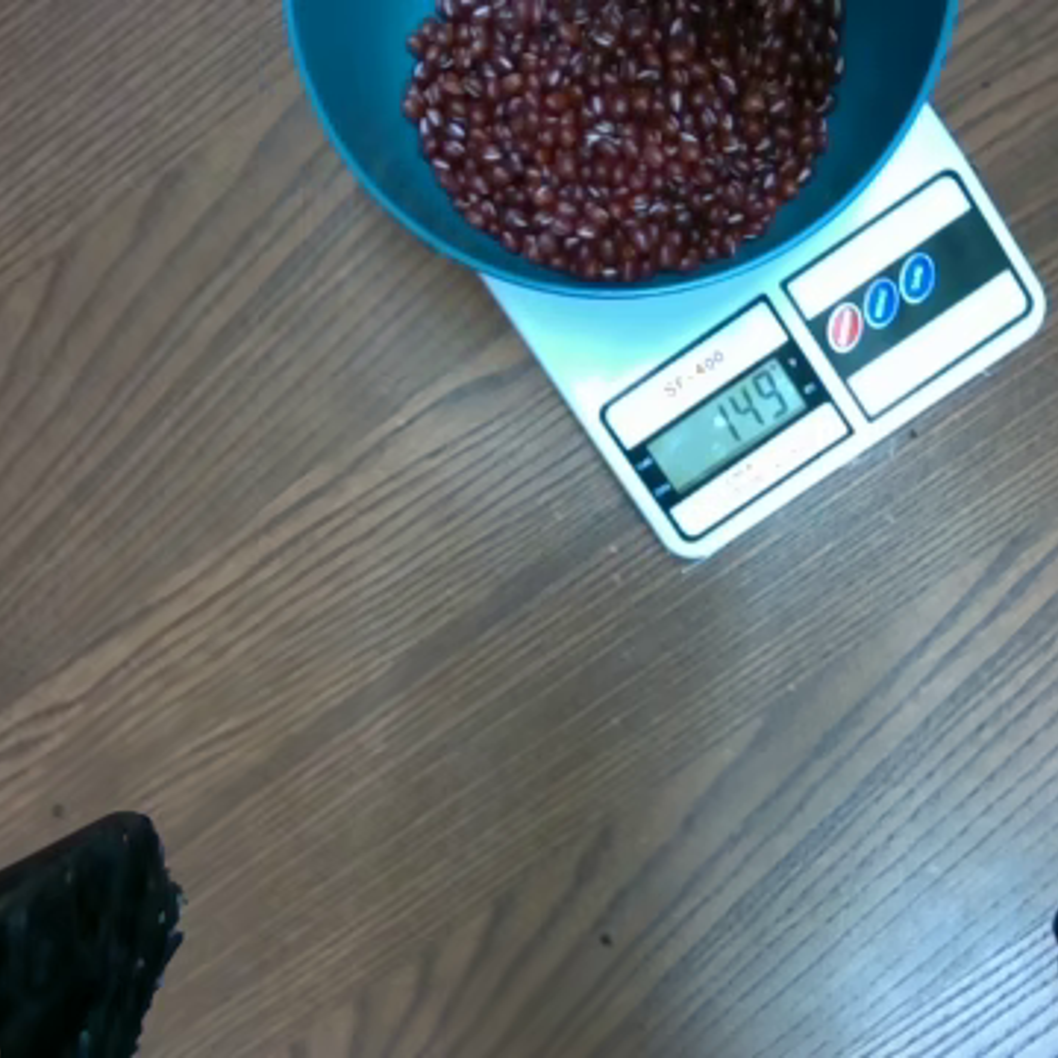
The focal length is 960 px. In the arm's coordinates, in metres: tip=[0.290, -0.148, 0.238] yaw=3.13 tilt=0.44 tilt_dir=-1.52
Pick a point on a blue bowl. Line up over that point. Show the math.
Blue bowl: pixel (874, 92)
Where the gripper would land: (655, 617)
Error right in the image ~ 0.060 m
Error up in the image ~ 0.156 m
Image right, in the arm's axes = (cos(yaw), sin(yaw)) = (cos(3.13), sin(3.13)) = (-1.000, 0.012)
Image up, in the arm's axes = (-sin(yaw), cos(yaw)) = (-0.012, -1.000)
Move = error right * image right + error up * image up = 0.060 * (-1.000, 0.012) + 0.156 * (-0.012, -1.000) = (-0.062, -0.155) m
New position = tip + move = (0.290, -0.148) + (-0.062, -0.155) = (0.228, -0.303) m
Distance to move = sqrt((-0.062)**2 + (-0.155)**2) = 0.167 m
Lined up before the move (within 0.02 m)? 0.167 >= 0.02, so no
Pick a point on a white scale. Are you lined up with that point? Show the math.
White scale: pixel (736, 383)
Where the gripper would land: (655, 617)
Error right in the image ~ 0.026 m
Error up in the image ~ 0.080 m
Image right, in the arm's axes = (cos(yaw), sin(yaw)) = (cos(3.13), sin(3.13)) = (-1.000, 0.012)
Image up, in the arm's axes = (-sin(yaw), cos(yaw)) = (-0.012, -1.000)
Move = error right * image right + error up * image up = 0.026 * (-1.000, 0.012) + 0.080 * (-0.012, -1.000) = (-0.027, -0.080) m
New position = tip + move = (0.290, -0.148) + (-0.027, -0.080) = (0.263, -0.228) m
Distance to move = sqrt((-0.027)**2 + (-0.080)**2) = 0.084 m
Lined up (within 0.02 m)? 0.084 >= 0.02, so no
